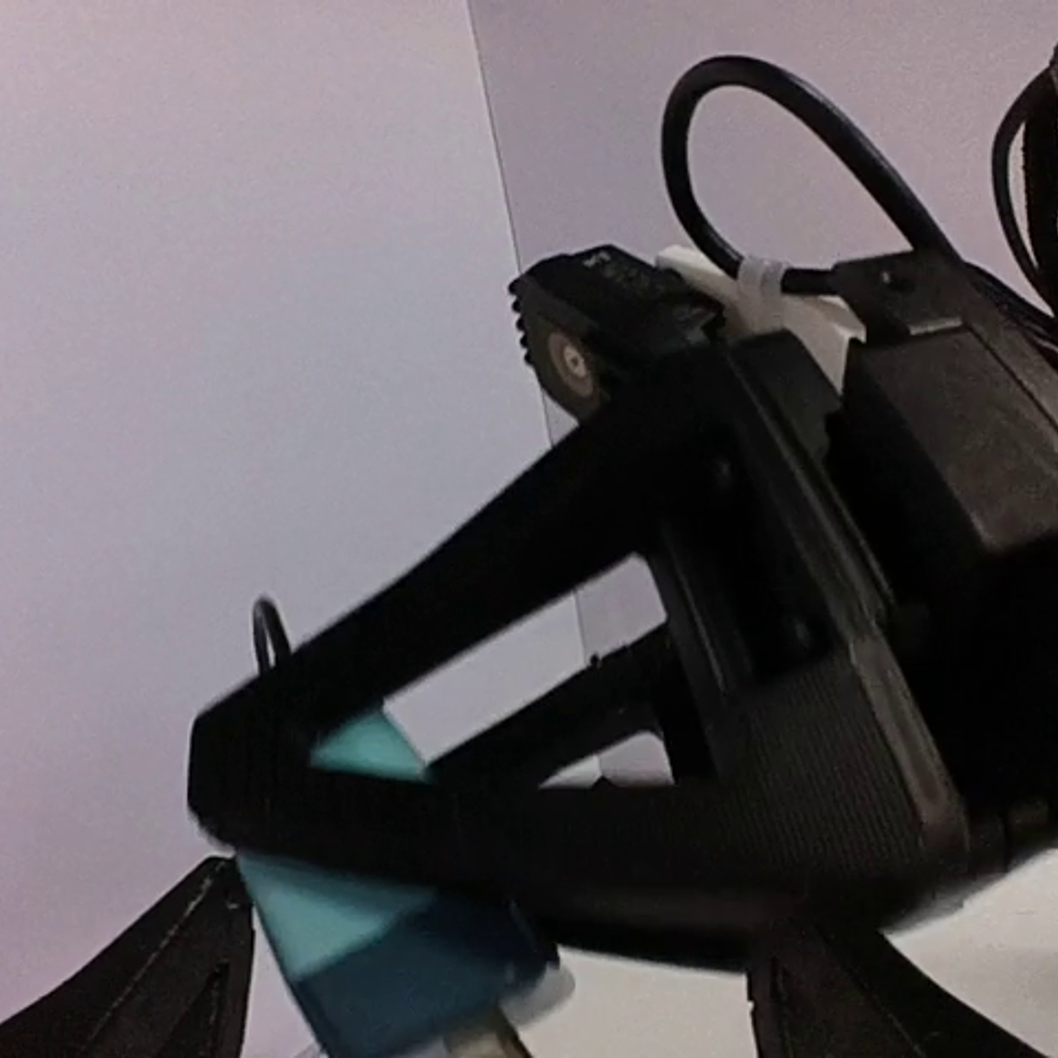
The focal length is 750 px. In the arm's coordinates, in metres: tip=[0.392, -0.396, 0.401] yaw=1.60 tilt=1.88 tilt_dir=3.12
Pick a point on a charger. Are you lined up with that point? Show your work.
Charger: pixel (395, 955)
Going straight down, the gripper lands at: (499, 903)
Gap right in the image ≈ -0.010 m
Gap up in the image ≈ -0.022 m
Image right, in the arm's axes = (cos(yaw), sin(yaw)) = (cos(1.60), sin(1.60)) = (-0.029, 1.000)
Image up, in the arm's axes = (-sin(yaw), cos(yaw)) = (-1.000, -0.029)
Move = gap right × image right + gap up × image up = -0.010 × (-0.029, 1.000) + (-0.022) × (-1.000, -0.029) = (0.022, -0.009) m
New position = tip + move = (0.392, -0.396) + (0.022, -0.009) = (0.414, -0.405) m
Length of the move = √(0.022² + (-0.009)²) = 0.024 m
Lined up (within 0.02 m)? 0.024 ≥ 0.02, so no
